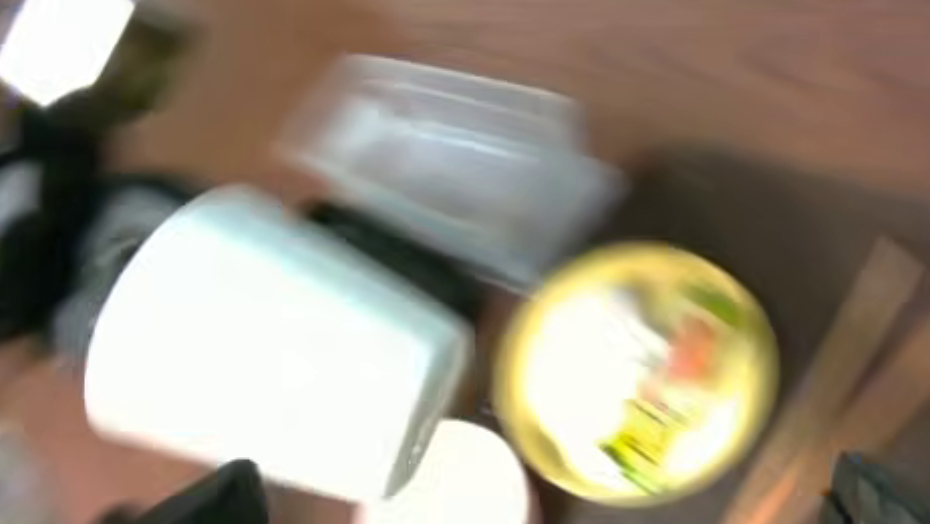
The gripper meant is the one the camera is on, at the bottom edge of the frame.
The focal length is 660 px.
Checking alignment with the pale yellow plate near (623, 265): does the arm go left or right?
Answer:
right
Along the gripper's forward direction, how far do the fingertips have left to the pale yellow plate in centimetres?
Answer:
38.1
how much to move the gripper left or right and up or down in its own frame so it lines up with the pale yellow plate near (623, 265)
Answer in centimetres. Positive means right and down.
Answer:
(6.5, 12.6)
